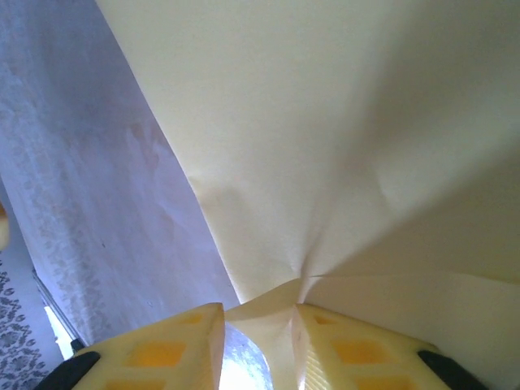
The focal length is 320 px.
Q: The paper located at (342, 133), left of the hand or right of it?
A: Right
